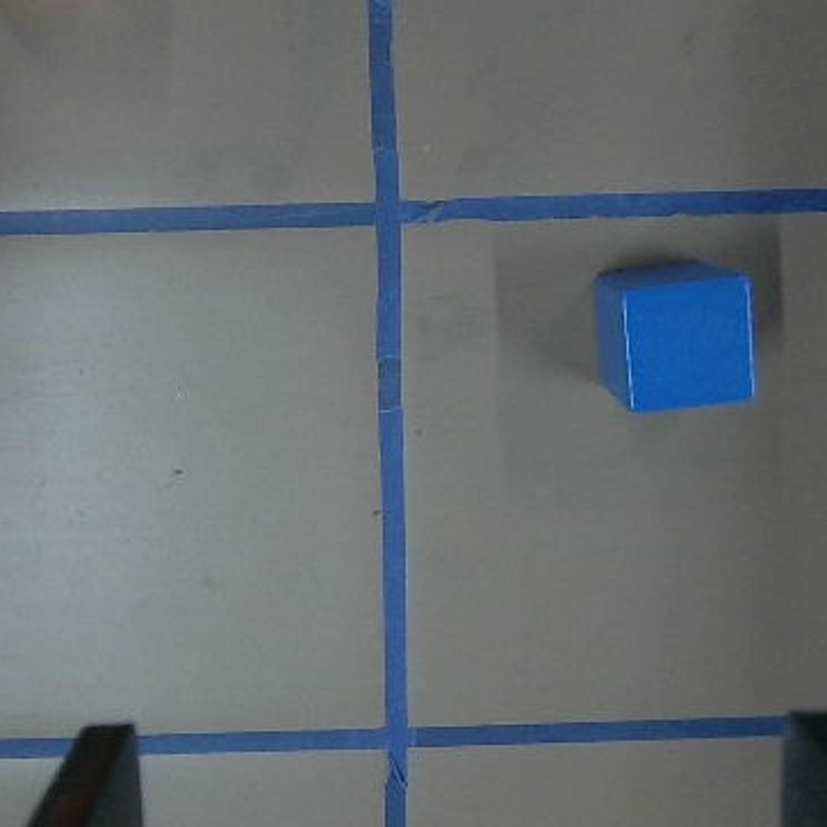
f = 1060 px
<question>The blue block is the target. How far do I shift sideways and vertically to align?
a. right by 101 mm; down by 37 mm
b. left by 101 mm; down by 37 mm
c. right by 101 mm; up by 37 mm
d. left by 101 mm; up by 37 mm</question>
<answer>c</answer>
<question>Along the tool's pointing axis, how far past the tip is the blue block?
a. 115 mm
b. 54 mm
c. 246 mm</question>
<answer>c</answer>
